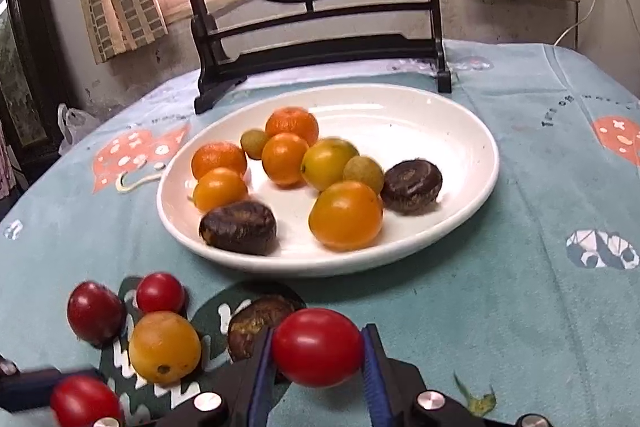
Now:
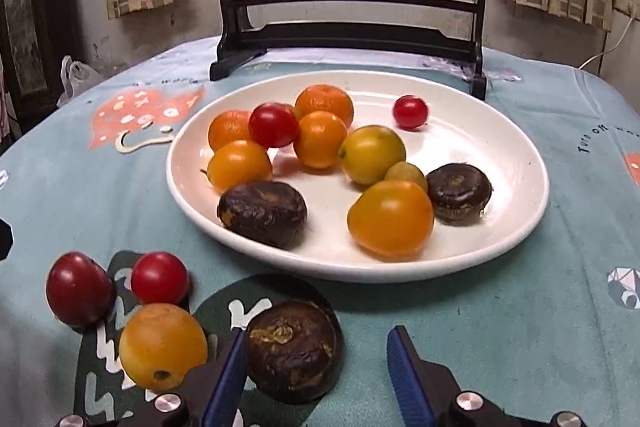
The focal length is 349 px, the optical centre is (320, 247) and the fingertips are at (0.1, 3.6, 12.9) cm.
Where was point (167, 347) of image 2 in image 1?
[164, 344]
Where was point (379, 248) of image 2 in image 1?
[337, 244]
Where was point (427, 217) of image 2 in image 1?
[375, 211]
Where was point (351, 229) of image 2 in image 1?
[312, 231]
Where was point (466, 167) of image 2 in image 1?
[417, 161]
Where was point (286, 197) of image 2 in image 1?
[256, 212]
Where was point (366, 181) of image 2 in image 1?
[327, 188]
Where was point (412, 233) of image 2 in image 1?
[362, 227]
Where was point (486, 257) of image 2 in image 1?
[432, 239]
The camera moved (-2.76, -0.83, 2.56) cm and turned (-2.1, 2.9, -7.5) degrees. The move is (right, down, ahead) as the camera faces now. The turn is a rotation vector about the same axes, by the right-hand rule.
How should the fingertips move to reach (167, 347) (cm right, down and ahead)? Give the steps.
In image 1: (164, 344)
Lens distortion: significant, but it mostly cancels in the depth
Corrected for the turn = (164, 344) rotated by (2.1, -2.9, 7.5) degrees = (133, 310)
Parallax in y = 310 - 347 = -37 px
Pixels from centre = 310 - 247 = 63 px
Depth = (focal length * move down - pixels from centre * move ahead) / parallax = (349 * (-0.83) - 63 * 2.56) / (-37) = (-289.67 - 161.28) / (-37) = -450.95 / (-37) = 12.2 cm
Right of the camera: about -5.9 cm
Down from the camera: about 3.9 cm
Offset = (right, down, depth) - fingertips = (-5.9, 3.9, 12.2) - (0.1, 3.6, 12.9) = (-6.0, 0.3, -0.7) cm
Between the fingers? no
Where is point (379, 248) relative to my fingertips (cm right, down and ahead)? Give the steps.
In image 1: (337, 244)
Lens distortion: small
Corrected for the turn = (337, 244) rotated by (2.1, -2.9, 7.5) degrees = (320, 232)
Parallax in x = 320 - 379 = -59 px
Pixels from centre = 320 - 320 = 0 px
Depth = (focal length * move right - pixels from centre * move ahead) / parallax = (349 * (-2.76) - 0 * 2.56) / (-59) = (-963.24 - 0) / (-59) = -963.24 / (-59) = 16.3 cm
Right of the camera = (x - centre x) * depth / focal length = (379 - 320) * 16.3 / 349 = 2.8 cm
Down from the camera = (y - centre y) * depth / focal length = (248 - 247) * 16.3 / 349 = 0.0 cm
Offset = (right, down, depth) - fingertips = (2.8, 0.0, 16.3) - (0.1, 3.6, 12.9) = (2.7, -3.6, 3.4) cm
Between the fingers? no
